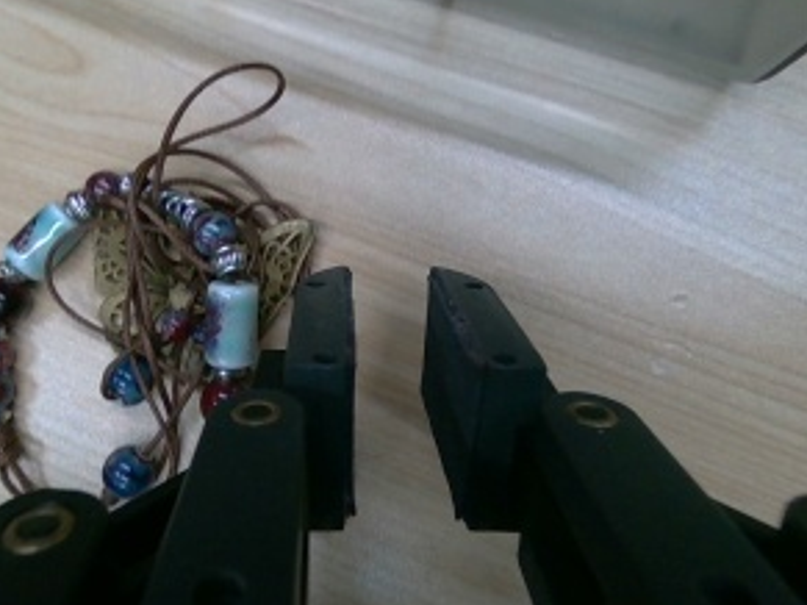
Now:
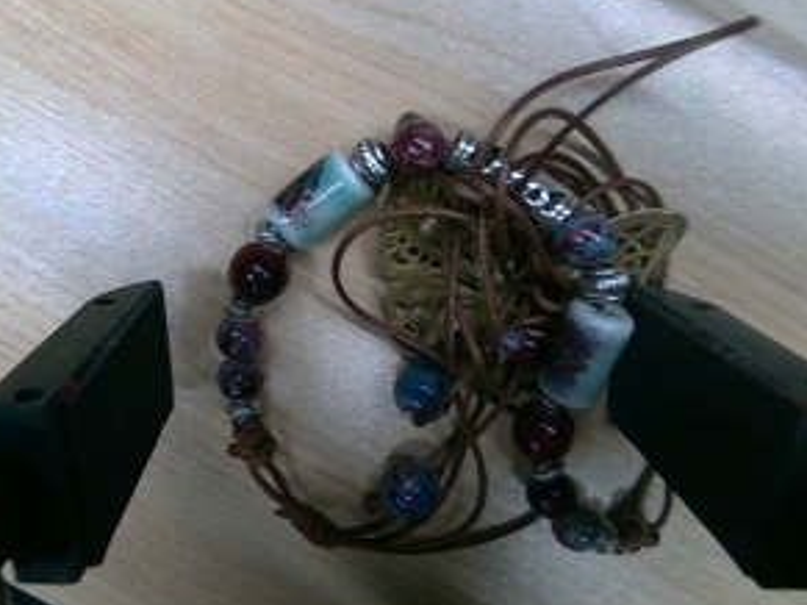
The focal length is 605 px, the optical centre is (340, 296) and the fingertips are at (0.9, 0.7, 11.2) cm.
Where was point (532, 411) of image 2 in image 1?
[212, 384]
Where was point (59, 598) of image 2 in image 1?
out of view
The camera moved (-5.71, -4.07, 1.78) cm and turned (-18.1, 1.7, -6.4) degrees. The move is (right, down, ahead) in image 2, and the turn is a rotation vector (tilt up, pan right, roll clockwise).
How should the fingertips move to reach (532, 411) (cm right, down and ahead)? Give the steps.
Match in image 1: (212, 384)
Lens distortion: small
Without the rotation = (212, 384) rotated by (18.1, -1.7, 6.4) degrees = (194, 175)
Disparity in x = 194 - 532 = -338 px
Pixels from centre = 194 - 340 = -146 px
Depth = (focal length * move right - pixels from centre * move ahead) / disparity = (605 * (-5.71) - (-146) * 1.78) / (-338) = (-3454.55 - (-259.88)) / (-338) = -3194.67 / (-338) = 9.5 cm
Right of the camera = (x - centre x) * depth / focal length = (532 - 340) * 9.5 / 605 = 3.0 cm
Down from the camera = (y - centre y) * depth / focal length = (411 - 296) * 9.5 / 605 = 1.8 cm
From the fingertips = (right, down, depth) - fingertips = (3.0, 1.8, 9.5) - (0.9, 0.7, 11.2) = (2.1, 1.1, -1.7) cm
Between the fingers? maybe
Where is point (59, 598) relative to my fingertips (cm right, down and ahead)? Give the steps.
Match in image 1: out of view, so can't triangulate
Depth by eye ~ 11.8 cm
Right of the camera = (x - centre x) * depth / focal length = (59 - 340) * 11.8 / 605 = -5.5 cm
Down from the camera = (y - centre y) * depth / focal length = (598 - 296) * 11.8 / 605 = 5.9 cm
From the fingertips = (right, down, depth) - fingertips = (-5.5, 5.9, 11.8) - (0.9, 0.7, 11.2) = (-6.4, 5.2, 0.6) cm
Between the fingers? no
